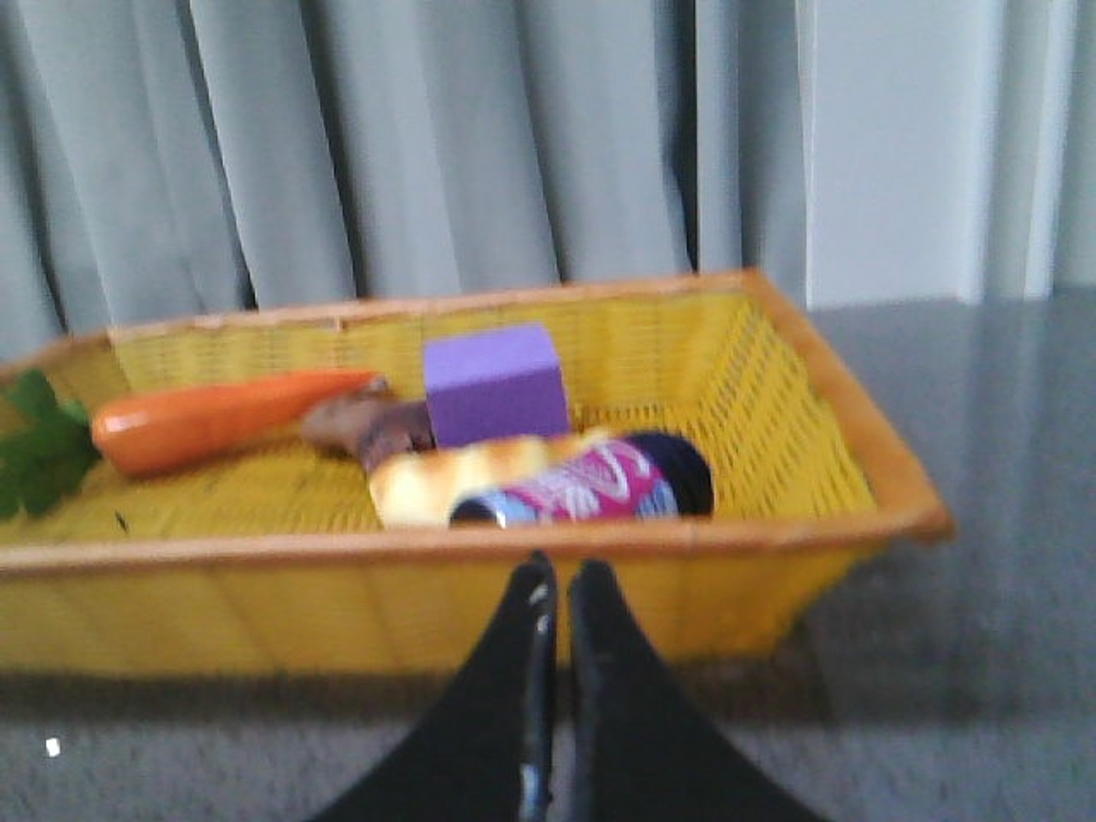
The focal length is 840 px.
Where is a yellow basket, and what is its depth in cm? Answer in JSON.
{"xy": [249, 564], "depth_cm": 20.9}
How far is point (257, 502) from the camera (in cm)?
38.6
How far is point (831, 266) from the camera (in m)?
0.64
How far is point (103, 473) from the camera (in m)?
0.42
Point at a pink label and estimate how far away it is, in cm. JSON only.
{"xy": [603, 483], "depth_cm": 26.4}
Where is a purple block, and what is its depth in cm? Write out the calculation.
Pixel: (492, 381)
Edges: (428, 394), (560, 377)
Size in pixels = √((560 − 428)² + (394 − 377)²) = 133 px
Real size ≈ 5.6 cm
Distance = focal length × real size ÷ size in pixels = 840 × 5.6 ÷ 133 = 35.4 cm
